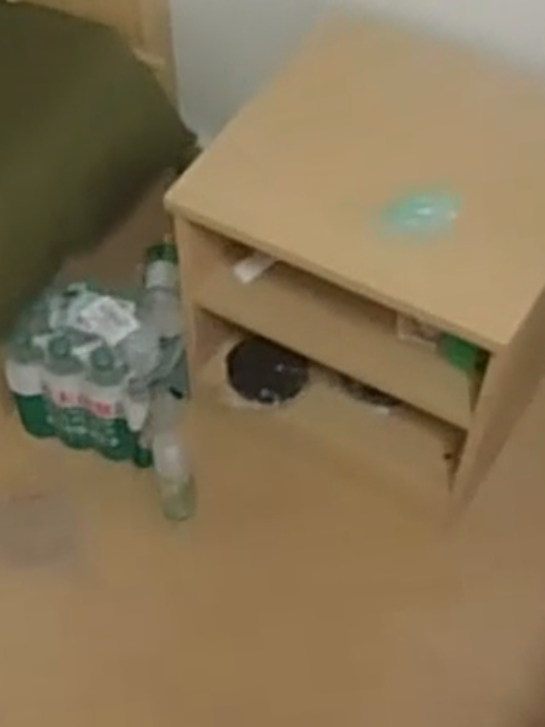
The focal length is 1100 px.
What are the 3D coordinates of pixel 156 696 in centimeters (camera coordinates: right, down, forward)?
(-18.9, 54.5, 174.8)

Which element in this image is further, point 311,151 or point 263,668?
point 263,668

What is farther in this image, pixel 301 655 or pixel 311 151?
pixel 301 655

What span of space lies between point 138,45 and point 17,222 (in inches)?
16.83

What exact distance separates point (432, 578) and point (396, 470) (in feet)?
0.62

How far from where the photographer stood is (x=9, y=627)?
1637mm

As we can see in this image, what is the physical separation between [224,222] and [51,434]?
1.613ft

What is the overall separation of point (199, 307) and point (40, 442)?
0.34m

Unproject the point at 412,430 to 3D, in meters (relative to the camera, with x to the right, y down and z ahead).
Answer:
(0.224, 0.111, 1.801)

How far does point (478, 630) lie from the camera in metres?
1.80

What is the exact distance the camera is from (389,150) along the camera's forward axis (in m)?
1.63

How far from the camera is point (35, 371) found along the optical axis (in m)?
1.74

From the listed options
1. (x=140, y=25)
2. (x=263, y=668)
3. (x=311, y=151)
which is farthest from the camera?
(x=140, y=25)

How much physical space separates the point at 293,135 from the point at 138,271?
537 millimetres

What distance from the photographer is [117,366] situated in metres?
1.70

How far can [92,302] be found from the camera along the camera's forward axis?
171.2 centimetres

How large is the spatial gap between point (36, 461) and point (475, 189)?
777 millimetres

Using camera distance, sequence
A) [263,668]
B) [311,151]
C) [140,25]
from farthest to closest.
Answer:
[140,25] → [263,668] → [311,151]

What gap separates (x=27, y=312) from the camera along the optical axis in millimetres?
1766

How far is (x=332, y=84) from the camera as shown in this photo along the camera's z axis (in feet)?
5.62

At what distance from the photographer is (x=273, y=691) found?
1797 millimetres

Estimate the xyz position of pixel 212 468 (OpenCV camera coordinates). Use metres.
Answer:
(-0.102, 0.178, 1.845)
